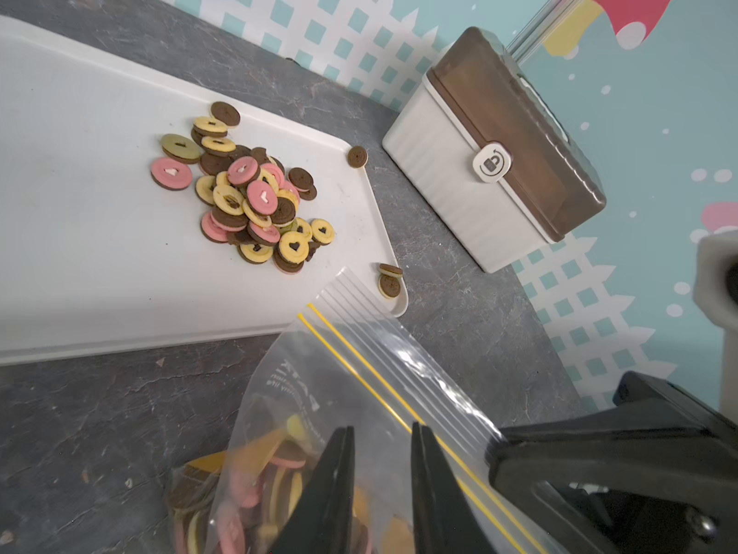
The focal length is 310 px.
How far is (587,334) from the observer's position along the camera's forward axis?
612 mm

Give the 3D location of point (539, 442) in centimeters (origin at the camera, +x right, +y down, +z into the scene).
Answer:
(6.6, 5.9, 11.8)

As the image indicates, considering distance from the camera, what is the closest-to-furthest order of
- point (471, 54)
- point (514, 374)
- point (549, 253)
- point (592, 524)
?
1. point (592, 524)
2. point (471, 54)
3. point (514, 374)
4. point (549, 253)

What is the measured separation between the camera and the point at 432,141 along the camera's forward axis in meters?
0.497

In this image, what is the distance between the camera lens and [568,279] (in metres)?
0.632

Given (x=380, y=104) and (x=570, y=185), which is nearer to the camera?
(x=570, y=185)

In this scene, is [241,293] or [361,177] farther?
[361,177]

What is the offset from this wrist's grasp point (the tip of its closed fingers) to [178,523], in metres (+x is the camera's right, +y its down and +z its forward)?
(-0.109, 0.080, 0.082)

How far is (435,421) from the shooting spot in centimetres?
12.3

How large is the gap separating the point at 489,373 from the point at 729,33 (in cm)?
62.0

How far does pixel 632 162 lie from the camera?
21.51 inches

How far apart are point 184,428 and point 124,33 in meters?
0.382

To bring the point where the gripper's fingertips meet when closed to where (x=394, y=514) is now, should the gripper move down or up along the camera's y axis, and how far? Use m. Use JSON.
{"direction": "down", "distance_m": 0.024}

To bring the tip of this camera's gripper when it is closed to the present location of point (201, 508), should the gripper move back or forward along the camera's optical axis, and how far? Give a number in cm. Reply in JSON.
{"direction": "forward", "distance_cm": 8.6}

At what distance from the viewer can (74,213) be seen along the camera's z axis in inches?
9.15

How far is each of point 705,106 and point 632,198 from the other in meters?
0.156

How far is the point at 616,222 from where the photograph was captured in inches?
22.35

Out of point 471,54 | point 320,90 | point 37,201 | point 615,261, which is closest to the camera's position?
point 37,201

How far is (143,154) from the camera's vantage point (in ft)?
0.930

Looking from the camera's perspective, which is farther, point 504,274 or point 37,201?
point 504,274

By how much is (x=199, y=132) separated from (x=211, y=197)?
7.3 cm

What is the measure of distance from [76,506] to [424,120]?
20.93 inches

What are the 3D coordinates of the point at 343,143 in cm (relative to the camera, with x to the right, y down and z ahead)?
(-3.7, -18.9, 46.6)

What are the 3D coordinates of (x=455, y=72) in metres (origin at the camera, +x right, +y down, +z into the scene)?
(0.127, -0.280, 0.441)

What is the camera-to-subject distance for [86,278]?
0.220 meters

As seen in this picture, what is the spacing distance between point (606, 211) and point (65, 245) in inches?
30.10

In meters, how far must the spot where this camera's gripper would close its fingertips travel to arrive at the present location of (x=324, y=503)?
0.033
